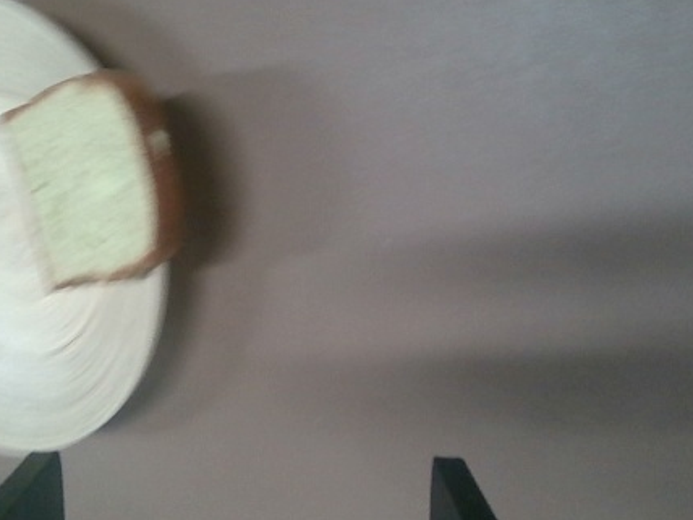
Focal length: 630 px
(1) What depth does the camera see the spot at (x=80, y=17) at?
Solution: 14.7 inches
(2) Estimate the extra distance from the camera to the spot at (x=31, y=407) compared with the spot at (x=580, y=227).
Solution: 5.4 inches
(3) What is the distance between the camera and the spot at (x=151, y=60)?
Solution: 14.3 inches
